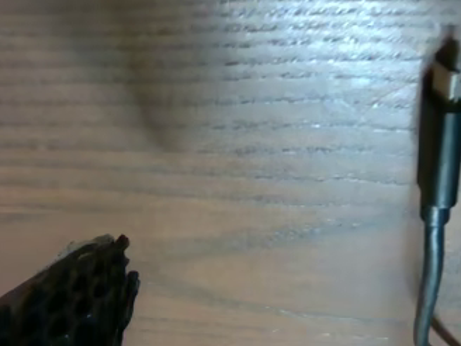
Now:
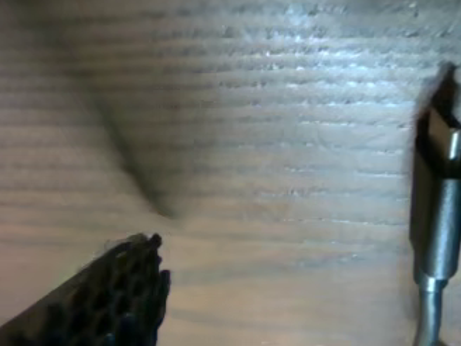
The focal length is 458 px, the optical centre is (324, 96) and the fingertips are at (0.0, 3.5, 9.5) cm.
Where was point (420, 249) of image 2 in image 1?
[428, 181]
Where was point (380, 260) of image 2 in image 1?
[388, 224]
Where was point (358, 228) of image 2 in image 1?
[369, 189]
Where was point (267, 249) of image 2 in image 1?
[277, 211]
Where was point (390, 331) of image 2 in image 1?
[393, 312]
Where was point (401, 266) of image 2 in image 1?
[408, 230]
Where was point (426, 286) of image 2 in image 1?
[431, 221]
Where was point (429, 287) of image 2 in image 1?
[433, 222]
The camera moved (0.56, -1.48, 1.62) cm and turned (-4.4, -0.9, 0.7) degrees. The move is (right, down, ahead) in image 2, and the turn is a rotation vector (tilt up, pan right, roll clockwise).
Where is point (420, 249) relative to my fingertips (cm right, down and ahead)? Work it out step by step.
In image 1: (428, 181)
Lens distortion: small
With the camera's turn undone = (428, 181) rotated by (4.4, 0.9, -0.7) degrees = (435, 144)
Disparity in y = 144 - 249 = -105 px
Pixels from centre = 144 - 96 = 48 px
Depth = (focal length * move down - pixels from centre * move ahead) / disparity = (458 * (-1.48) - 48 * 1.62) / (-105) = (-677.84 - 77.76) / (-105) = -755.6 / (-105) = 7.2 cm
Right of the camera = (x - centre x) * depth / focal length = (420 - 324) * 7.2 / 458 = 1.5 cm
Down from the camera = (y - centre y) * depth / focal length = (249 - 96) * 7.2 / 458 = 2.4 cm
From the fingertips = (right, down, depth) - fingertips = (1.5, 2.4, 7.2) - (0.0, 3.5, 9.5) = (1.5, -1.1, -2.3) cm
If I closed now, would that point be between the fingertips? no
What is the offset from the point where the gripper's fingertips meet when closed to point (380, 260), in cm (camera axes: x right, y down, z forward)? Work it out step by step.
In image 1: (388, 224)
Lens distortion: small
With the camera's turn undone = (388, 224) rotated by (4.4, 0.9, -0.7) degrees = (395, 186)
Disparity in y = 186 - 260 = -74 px
Pixels from centre = 186 - 96 = 90 px
Depth = (focal length * move down - pixels from centre * move ahead) / disparity = (458 * (-1.48) - 90 * 1.62) / (-74) = (-677.84 - 145.8) / (-74) = -823.64 / (-74) = 11.1 cm
Right of the camera = (x - centre x) * depth / focal length = (380 - 324) * 11.1 / 458 = 1.4 cm
Down from the camera = (y - centre y) * depth / focal length = (260 - 96) * 11.1 / 458 = 4.0 cm
From the fingertips = (right, down, depth) - fingertips = (1.4, 4.0, 11.1) - (0.0, 3.5, 9.5) = (1.4, 0.5, 1.6) cm
If I closed now, would that point be between the fingertips? maybe
